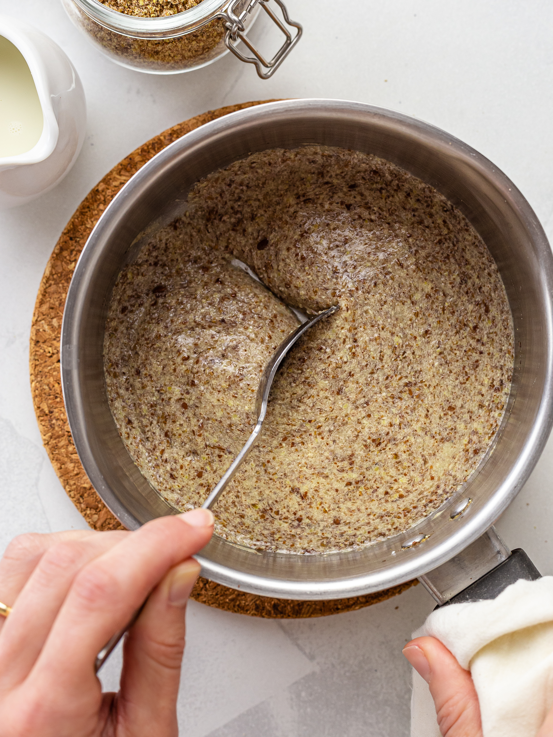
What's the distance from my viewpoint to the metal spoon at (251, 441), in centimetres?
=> 28.9 cm
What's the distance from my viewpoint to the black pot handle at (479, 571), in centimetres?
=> 28.0 cm
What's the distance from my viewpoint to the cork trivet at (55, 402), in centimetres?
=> 31.7 cm
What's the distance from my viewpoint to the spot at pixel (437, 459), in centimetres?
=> 30.3 cm
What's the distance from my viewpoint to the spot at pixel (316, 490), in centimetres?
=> 30.5 cm
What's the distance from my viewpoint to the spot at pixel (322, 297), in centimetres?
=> 30.8 cm
